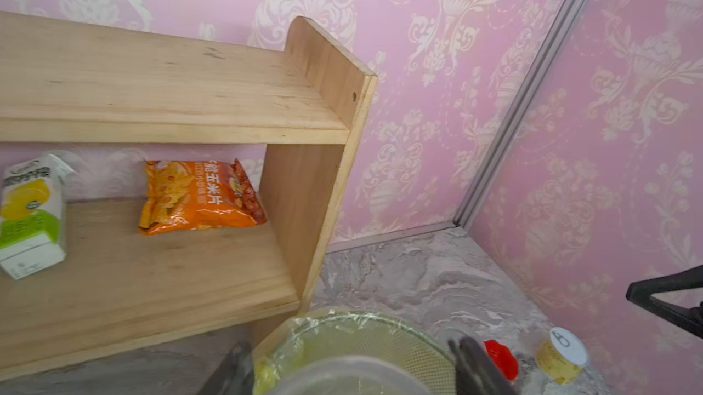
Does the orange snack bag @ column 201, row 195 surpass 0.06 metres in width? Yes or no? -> yes
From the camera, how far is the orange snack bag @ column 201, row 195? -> 46.1 centimetres
